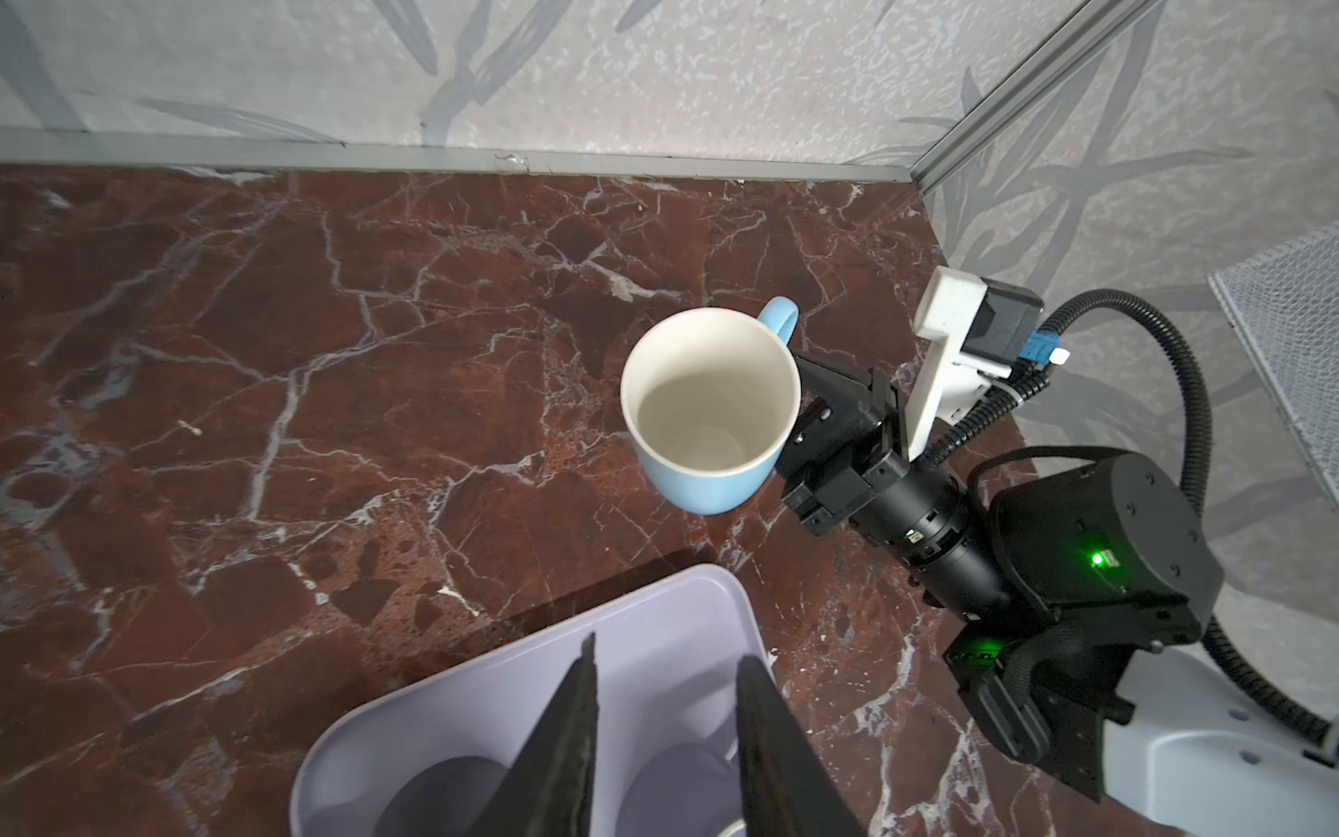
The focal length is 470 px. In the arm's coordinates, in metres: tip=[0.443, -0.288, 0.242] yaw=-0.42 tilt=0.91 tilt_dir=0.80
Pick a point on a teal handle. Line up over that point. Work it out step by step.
Teal handle: pixel (778, 315)
Going straight down, the gripper lands at: (520, 632)
Gap right in the image ≈ 0.094 m
Gap up in the image ≈ 0.145 m
Image right, in the arm's axes = (cos(yaw), sin(yaw)) = (cos(-0.42), sin(-0.42)) = (0.913, -0.408)
Image up, in the arm's axes = (-sin(yaw), cos(yaw)) = (0.408, 0.913)
Move = gap right * image right + gap up * image up = 0.094 * (0.913, -0.408) + 0.145 * (0.408, 0.913) = (0.145, 0.094) m
Target = tip + move = (0.443, -0.288) + (0.145, 0.094) = (0.588, -0.194) m
Length of the move = sqrt(0.145^2 + 0.094^2) = 0.173 m
Lined up already (within 0.02 m)? 0.173 >= 0.02, so no
